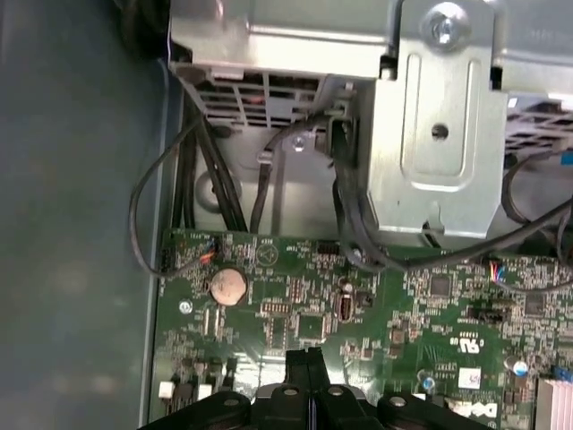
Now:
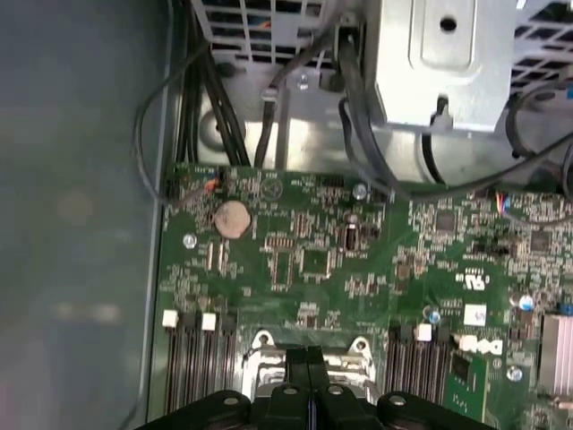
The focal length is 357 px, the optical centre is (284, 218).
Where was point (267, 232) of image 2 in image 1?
[262, 298]
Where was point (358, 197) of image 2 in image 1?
[353, 262]
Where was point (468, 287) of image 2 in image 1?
[463, 350]
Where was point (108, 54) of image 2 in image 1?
[102, 155]
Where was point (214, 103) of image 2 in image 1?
[210, 168]
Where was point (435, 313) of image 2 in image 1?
[429, 378]
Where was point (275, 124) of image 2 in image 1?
[271, 185]
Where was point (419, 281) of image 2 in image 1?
[414, 345]
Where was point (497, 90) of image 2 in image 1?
[488, 196]
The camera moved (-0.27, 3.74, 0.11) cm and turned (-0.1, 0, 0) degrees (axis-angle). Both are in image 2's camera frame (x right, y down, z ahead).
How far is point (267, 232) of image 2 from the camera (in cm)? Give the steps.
In image 1: (262, 298)
Lens distortion: small
With the camera's turn undone = (262, 298) rotated by (0.1, 0, 0) degrees = (262, 297)
Disparity in y = 297 − 232 = 65 px
Pixels from centre = 297 − 218 = 79 px
Depth = (focal length × move down − pixels from centre × move ahead) ÷ disparity = (357 × 3.74 − 79 × 0.11) ÷ 65 = (1335.18 − 8.69) ÷ 65 = 1326.49 ÷ 65 = 20.4 cm
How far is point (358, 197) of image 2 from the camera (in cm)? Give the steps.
In image 1: (353, 262)
Lens distortion: small
With the camera's turn undone = (353, 262) rotated by (0.1, 0, 0) degrees = (353, 261)
Disparity in y = 261 − 197 = 64 px
Pixels from centre = 261 − 218 = 43 px
Depth = (focal length × move down − pixels from centre × move ahead) ÷ disparity = (357 × 3.74 − 43 × 0.11) ÷ 64 = (1335.18 − 4.73) ÷ 64 = 1330.45 ÷ 64 = 20.8 cm
